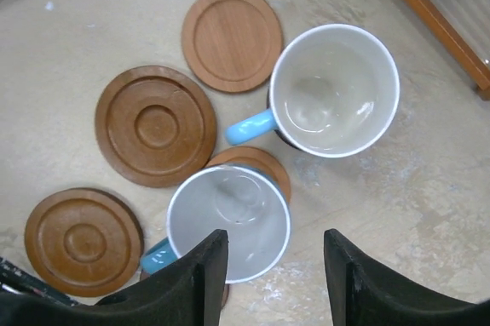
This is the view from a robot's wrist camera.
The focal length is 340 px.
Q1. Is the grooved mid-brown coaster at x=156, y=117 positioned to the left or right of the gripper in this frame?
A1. left

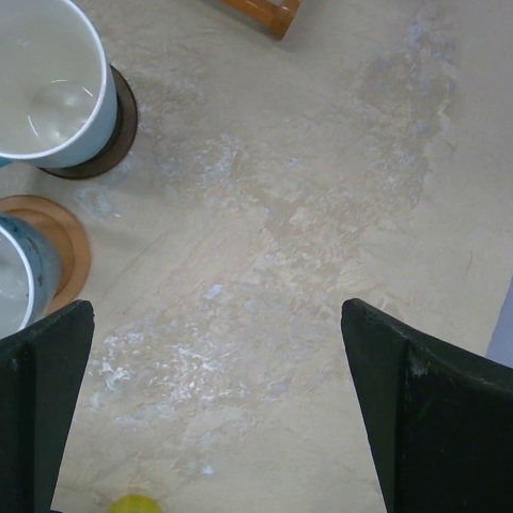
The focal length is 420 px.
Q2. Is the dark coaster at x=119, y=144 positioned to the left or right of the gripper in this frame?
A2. left

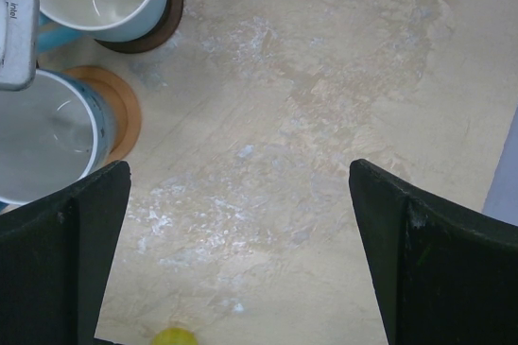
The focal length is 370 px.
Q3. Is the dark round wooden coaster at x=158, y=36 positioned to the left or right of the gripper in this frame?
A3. left

